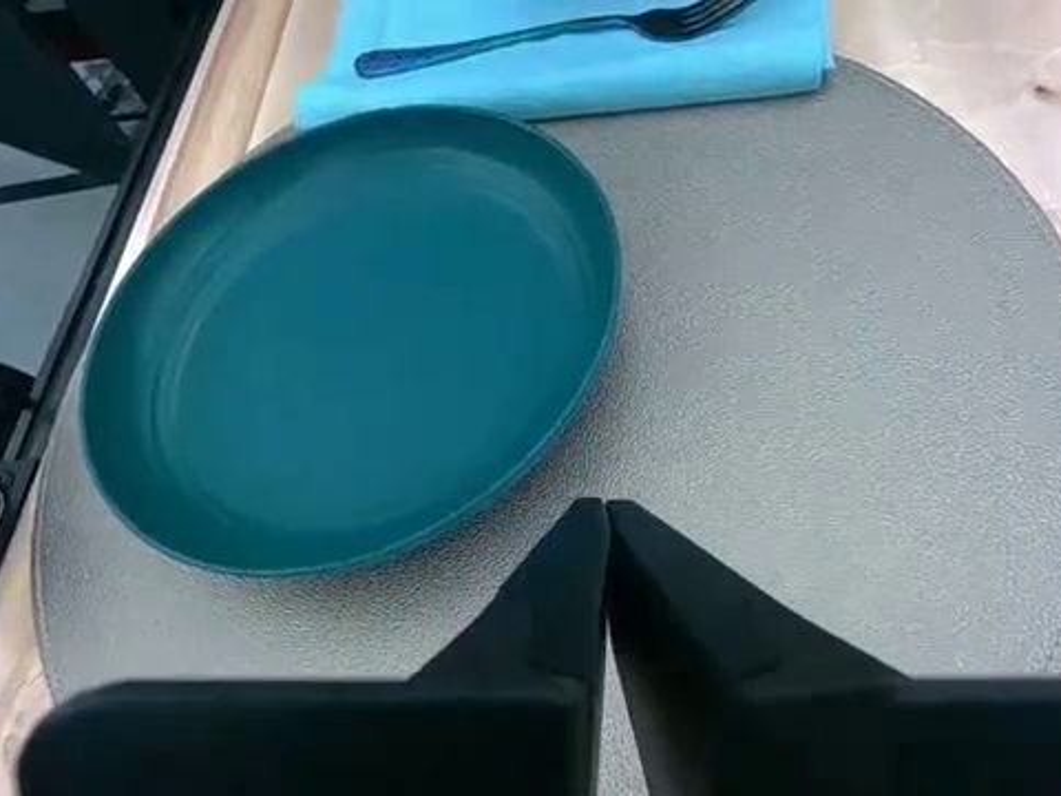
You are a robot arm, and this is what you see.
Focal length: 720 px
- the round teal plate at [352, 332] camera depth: 10.7in.
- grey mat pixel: [883, 421]
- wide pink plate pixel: No wide pink plate visible.
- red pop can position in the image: Can't see any red pop can.
